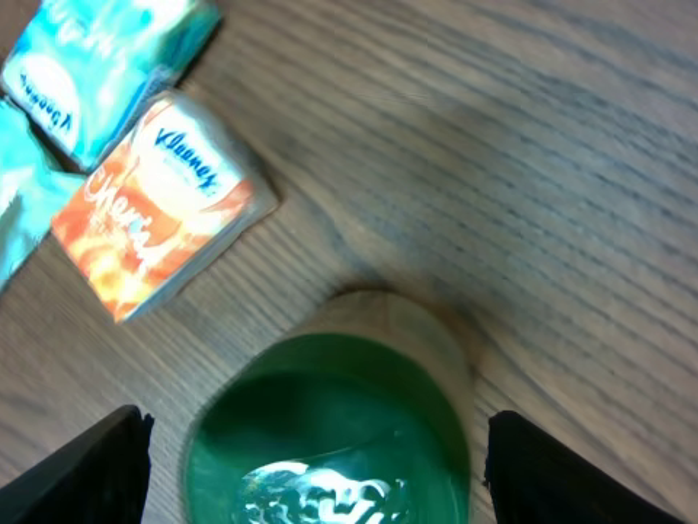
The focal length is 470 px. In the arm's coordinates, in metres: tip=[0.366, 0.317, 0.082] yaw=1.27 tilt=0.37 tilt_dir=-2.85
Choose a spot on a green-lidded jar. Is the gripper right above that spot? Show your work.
Green-lidded jar: at (326, 444)
Going straight down, the gripper lands at: (329, 433)
Offset right in the image ≈ 0.001 m
Offset up in the image ≈ 0.003 m
Image right, in the arm's axes = (cos(yaw), sin(yaw)) = (cos(1.27), sin(1.27)) = (0.296, 0.955)
Image up, in the arm's axes = (-sin(yaw), cos(yaw)) = (-0.955, 0.296)
Move = offset right * image right + offset up * image up = 0.001 * (0.296, 0.955) + 0.003 * (-0.955, 0.296) = (-0.003, 0.002) m
Goal = tip + move = (0.366, 0.317) + (-0.003, 0.002) = (0.363, 0.319) m
Length of the move = sqrt((-0.003)^2 + 0.002^2) = 0.004 m
Lined up (within 0.02 m)? 0.004 < 0.02, so yes
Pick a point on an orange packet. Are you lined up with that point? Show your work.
Orange packet: at (175, 195)
Going straight down, the gripper lands at: (329, 433)
Offset right in the image ≈ -0.065 m
Offset up in the image ≈ 0.048 m
Image right, in the arm's axes = (cos(yaw), sin(yaw)) = (cos(1.27), sin(1.27)) = (0.296, 0.955)
Image up, in the arm's axes = (-sin(yaw), cos(yaw)) = (-0.955, 0.296)
Move = offset right * image right + offset up * image up = -0.065 * (0.296, 0.955) + 0.048 * (-0.955, 0.296) = (-0.065, -0.048) m
Goal = tip + move = (0.366, 0.317) + (-0.065, -0.048) = (0.301, 0.269) m
Length of the move = sqrt((-0.065)^2 + (-0.048)^2) = 0.081 m
Lined up (within 0.02 m)? 0.081 >= 0.02, so no
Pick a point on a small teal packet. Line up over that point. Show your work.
Small teal packet: at (103, 51)
Going straight down, the gripper lands at: (329, 433)
Offset right in the image ≈ -0.093 m
Offset up in the image ≈ 0.097 m
Image right, in the arm's axes = (cos(yaw), sin(yaw)) = (cos(1.27), sin(1.27)) = (0.296, 0.955)
Image up, in the arm's axes = (-sin(yaw), cos(yaw)) = (-0.955, 0.296)
Move = offset right * image right + offset up * image up = -0.093 * (0.296, 0.955) + 0.097 * (-0.955, 0.296) = (-0.120, -0.060) m
Goal = tip + move = (0.366, 0.317) + (-0.120, -0.060) = (0.246, 0.257) m
Length of the move = sqrt((-0.120)^2 + (-0.060)^2) = 0.134 m
Already lined up (within 0.02 m)? 0.134 >= 0.02, so no
